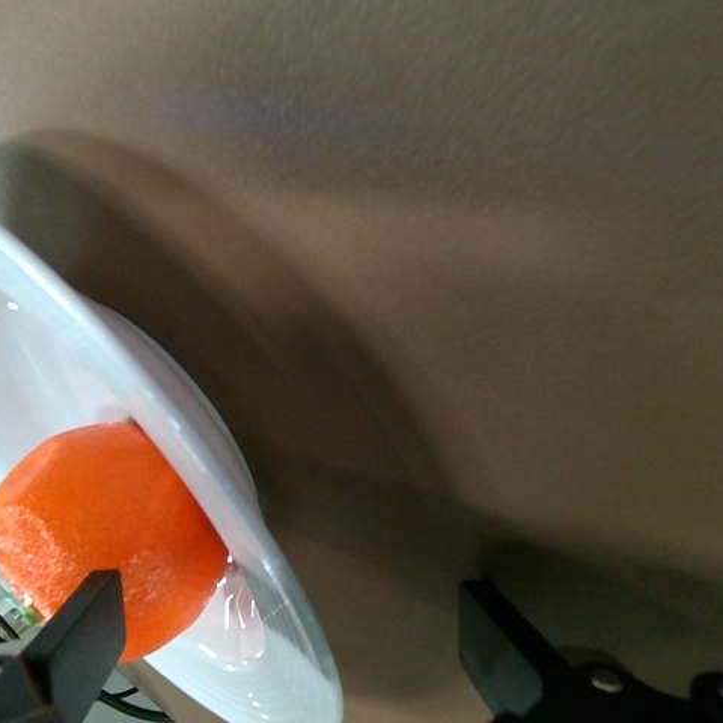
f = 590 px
> Which direction in the camera image, right or left, would you advise sending the gripper so it ends up nearer the orange at (95, 500)?
left
> Swinging the camera left or right would put the orange at (95, 500) farther from the centre of view. Which is it?
right
> Swinging the camera to the right, is the pale plate at (8, 362) lost from view earlier or later than the middle of the current shot?
earlier
